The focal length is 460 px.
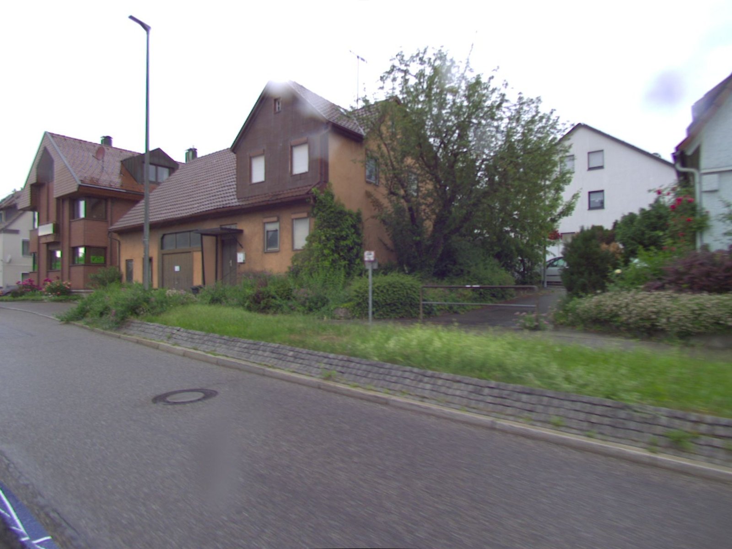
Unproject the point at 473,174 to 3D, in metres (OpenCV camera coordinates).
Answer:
(3.85, -3.47, 16.32)

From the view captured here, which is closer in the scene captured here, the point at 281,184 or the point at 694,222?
the point at 694,222

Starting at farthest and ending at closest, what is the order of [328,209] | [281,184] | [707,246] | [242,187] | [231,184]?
[231,184] > [242,187] > [281,184] > [328,209] > [707,246]

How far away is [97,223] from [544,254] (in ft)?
86.9

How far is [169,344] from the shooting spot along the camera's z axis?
31.4 feet

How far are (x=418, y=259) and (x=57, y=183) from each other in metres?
25.6

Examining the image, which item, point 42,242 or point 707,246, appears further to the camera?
point 42,242

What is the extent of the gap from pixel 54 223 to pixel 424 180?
2626 cm

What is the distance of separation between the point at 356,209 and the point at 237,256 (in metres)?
5.30

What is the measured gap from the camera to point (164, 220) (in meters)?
21.2

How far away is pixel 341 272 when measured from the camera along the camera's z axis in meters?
15.4

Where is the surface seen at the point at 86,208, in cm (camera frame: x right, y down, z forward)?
(-1730, -397, 2828)

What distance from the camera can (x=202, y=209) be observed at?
19.9 m

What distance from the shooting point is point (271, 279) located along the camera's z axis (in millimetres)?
16144

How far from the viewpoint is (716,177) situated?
9.13 metres

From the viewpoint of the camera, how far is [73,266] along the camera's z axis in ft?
95.7

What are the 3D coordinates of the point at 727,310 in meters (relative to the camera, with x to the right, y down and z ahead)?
(5.82, 0.56, 7.35)

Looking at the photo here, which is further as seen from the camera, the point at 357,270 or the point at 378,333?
the point at 357,270

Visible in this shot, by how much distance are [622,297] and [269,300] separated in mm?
10300

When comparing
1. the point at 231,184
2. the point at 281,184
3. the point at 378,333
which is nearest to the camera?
the point at 378,333

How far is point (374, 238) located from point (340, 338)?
978cm

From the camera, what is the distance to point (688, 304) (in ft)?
25.5

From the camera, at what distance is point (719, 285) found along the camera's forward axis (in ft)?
25.8
